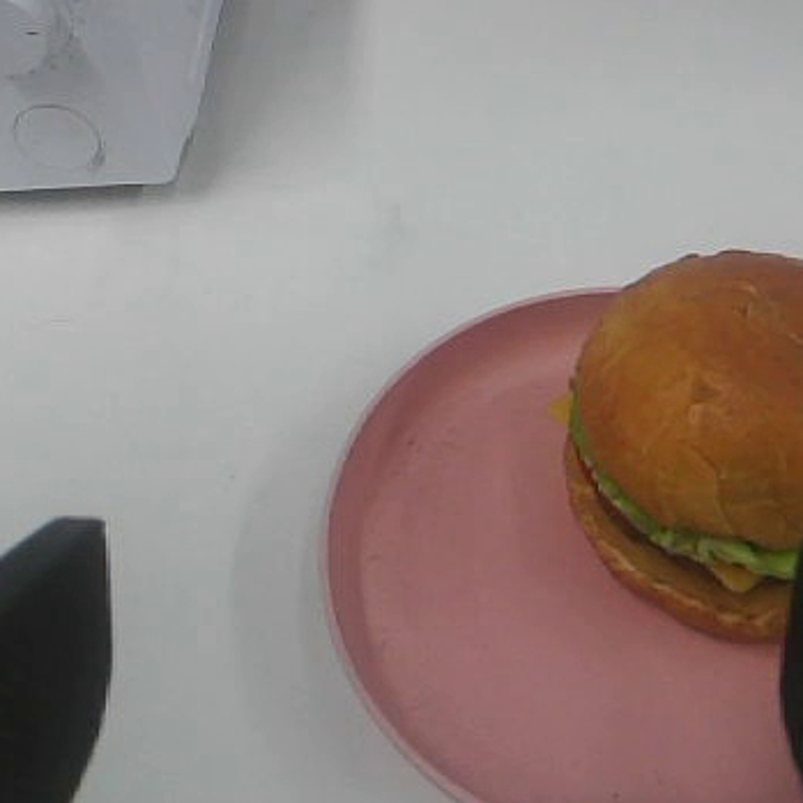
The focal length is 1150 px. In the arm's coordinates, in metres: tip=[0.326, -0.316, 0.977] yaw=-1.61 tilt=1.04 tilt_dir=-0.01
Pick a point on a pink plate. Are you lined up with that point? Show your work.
Pink plate: pixel (456, 629)
Spot straight below the gripper: below the image
Gap right in the image ≈ -0.010 m
Gap up in the image ≈ 0.104 m
Image right, in the arm's axes = (cos(yaw), sin(yaw)) = (cos(-1.61), sin(-1.61)) = (-0.039, -0.999)
Image up, in the arm's axes = (-sin(yaw), cos(yaw)) = (0.999, -0.039)
Move = gap right · image right + gap up · image up = -0.010 · (-0.039, -0.999) + 0.104 · (0.999, -0.039) = (0.104, 0.006) m
Goal = tip + move = (0.326, -0.316) + (0.104, 0.006) = (0.430, -0.310) m
Distance to move = √(0.104² + 0.006²) = 0.104 m
Lined up (within 0.02 m)? 0.104 ≥ 0.02, so no
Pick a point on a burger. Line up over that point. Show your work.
Burger: pixel (748, 431)
Spot straight below the gripper: below the image
Gap right in the image ≈ 0.069 m
Gap up in the image ≈ 0.120 m
Image right, in the arm's axes = (cos(yaw), sin(yaw)) = (cos(-1.61), sin(-1.61)) = (-0.039, -0.999)
Image up, in the arm's axes = (-sin(yaw), cos(yaw)) = (0.999, -0.039)
Move = gap right · image right + gap up · image up = 0.069 · (-0.039, -0.999) + 0.120 · (0.999, -0.039) = (0.117, -0.074) m
Goal = tip + move = (0.326, -0.316) + (0.117, -0.074) = (0.443, -0.390) m
Distance to move = √(0.117² + (-0.074)²) = 0.138 m
Lined up before the move (within 0.02 m)? 0.138 ≥ 0.02, so no
